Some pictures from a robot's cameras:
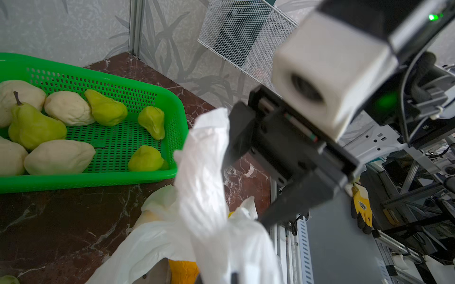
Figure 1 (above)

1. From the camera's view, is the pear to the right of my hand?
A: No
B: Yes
A
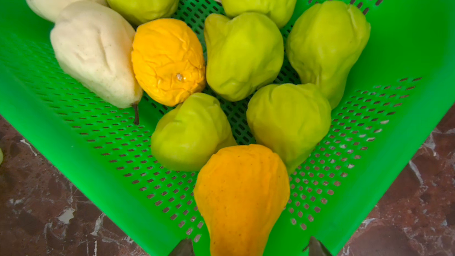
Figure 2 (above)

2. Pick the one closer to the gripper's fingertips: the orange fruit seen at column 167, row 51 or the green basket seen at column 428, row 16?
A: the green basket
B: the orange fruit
B
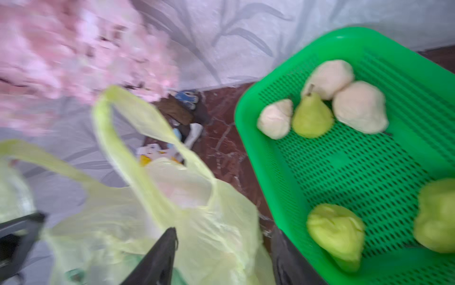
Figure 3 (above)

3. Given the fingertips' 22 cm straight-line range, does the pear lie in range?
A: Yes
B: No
B
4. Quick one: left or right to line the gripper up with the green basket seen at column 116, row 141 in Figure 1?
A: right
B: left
B
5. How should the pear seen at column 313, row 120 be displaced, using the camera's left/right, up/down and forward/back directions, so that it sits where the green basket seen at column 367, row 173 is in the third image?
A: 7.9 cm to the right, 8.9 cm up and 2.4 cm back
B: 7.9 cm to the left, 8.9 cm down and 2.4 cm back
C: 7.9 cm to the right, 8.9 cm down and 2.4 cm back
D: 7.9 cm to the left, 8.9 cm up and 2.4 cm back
C
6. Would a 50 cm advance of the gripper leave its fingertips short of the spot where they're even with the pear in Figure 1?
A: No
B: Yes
A
